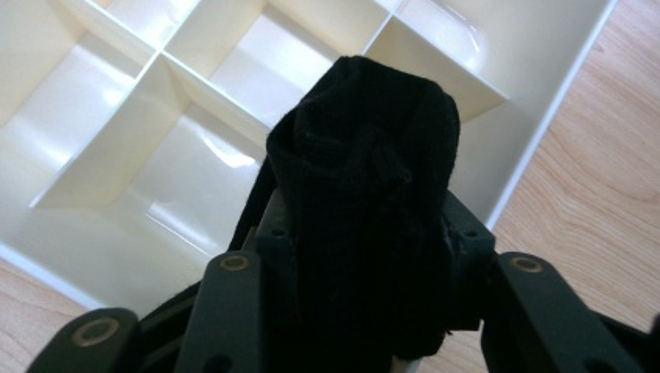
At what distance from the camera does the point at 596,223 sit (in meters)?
0.191

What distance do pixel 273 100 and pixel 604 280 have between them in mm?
207

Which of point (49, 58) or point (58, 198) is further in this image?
point (49, 58)

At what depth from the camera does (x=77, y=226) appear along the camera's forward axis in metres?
0.113

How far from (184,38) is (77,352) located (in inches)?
4.21

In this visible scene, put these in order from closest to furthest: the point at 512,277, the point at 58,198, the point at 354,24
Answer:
the point at 512,277 < the point at 58,198 < the point at 354,24

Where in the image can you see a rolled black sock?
[366,156]

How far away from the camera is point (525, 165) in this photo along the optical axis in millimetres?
99

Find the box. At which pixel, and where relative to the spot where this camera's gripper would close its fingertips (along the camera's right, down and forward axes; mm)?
[95,177], offset (-95, -10, 12)

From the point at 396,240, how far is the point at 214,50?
0.401 ft

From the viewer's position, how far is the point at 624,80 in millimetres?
204

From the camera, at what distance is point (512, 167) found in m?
0.101

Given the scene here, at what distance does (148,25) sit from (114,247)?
0.107m

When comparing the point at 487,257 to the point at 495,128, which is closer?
the point at 487,257

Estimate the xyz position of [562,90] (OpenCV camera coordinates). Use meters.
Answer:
(0.072, -0.030, 0.104)

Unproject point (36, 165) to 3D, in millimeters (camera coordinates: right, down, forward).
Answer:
(-128, -9, 147)

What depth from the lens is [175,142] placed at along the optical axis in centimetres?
15.6

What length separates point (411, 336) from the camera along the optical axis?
2.95 inches

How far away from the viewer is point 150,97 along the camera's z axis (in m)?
0.123
